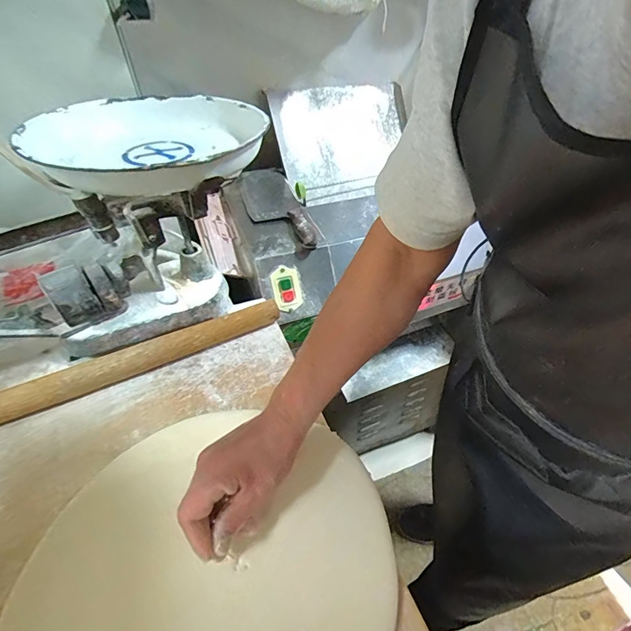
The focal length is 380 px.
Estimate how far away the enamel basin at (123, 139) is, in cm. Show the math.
Edge pixels: (10, 144), (264, 136)
Physical size: about 30.9 cm
Size in the image = sqrt((264 - 10)^2 + (144 - 136)^2) = 254 px
Depth = focal length * physical size / size in the image = 380 * 30.9 / 254 = 46.2 cm
